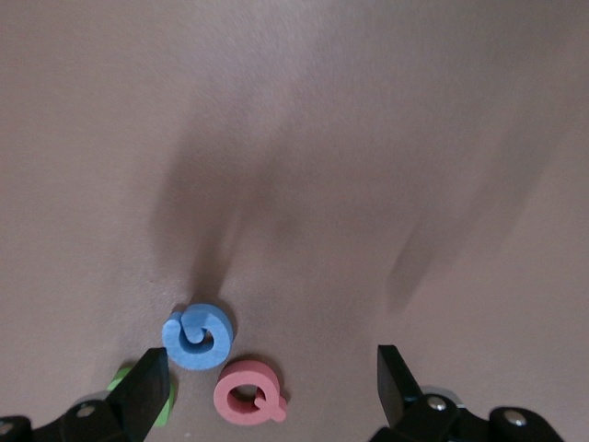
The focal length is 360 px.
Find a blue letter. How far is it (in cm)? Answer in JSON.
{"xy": [198, 336], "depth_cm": 16.5}
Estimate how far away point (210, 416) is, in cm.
18.5
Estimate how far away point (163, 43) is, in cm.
13.7
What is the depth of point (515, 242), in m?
0.16
